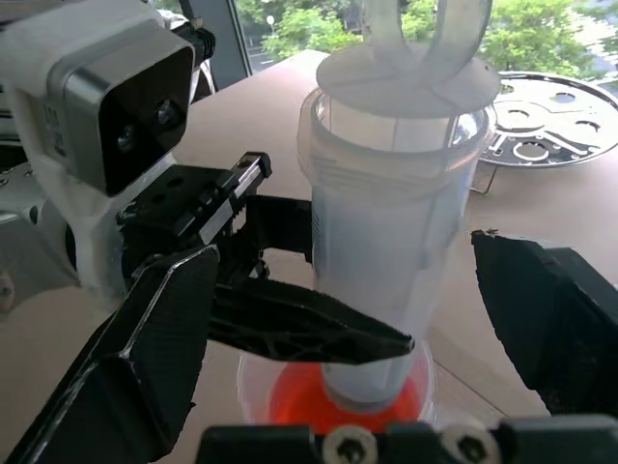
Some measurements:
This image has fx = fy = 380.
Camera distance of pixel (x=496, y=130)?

About 16.6 inches.

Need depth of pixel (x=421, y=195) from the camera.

About 3.6 inches.

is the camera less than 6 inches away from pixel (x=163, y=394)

Yes.

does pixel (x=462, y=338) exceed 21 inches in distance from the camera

No.

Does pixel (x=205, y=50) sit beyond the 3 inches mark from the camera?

Yes.

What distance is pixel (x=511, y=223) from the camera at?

About 14.4 inches.

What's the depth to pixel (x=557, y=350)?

About 2.7 inches.

